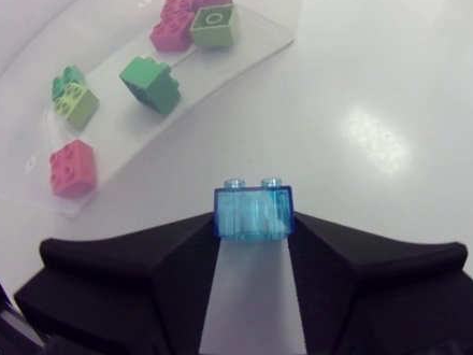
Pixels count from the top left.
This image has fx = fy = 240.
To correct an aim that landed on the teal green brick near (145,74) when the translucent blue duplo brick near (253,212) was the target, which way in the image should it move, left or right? Right.
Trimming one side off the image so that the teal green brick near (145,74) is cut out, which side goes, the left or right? Left.
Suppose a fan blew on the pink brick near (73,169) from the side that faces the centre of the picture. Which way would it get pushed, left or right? Left.
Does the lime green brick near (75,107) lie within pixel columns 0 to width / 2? Yes.
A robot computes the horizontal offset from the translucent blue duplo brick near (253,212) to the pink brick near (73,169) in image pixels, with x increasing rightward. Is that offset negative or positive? Negative.
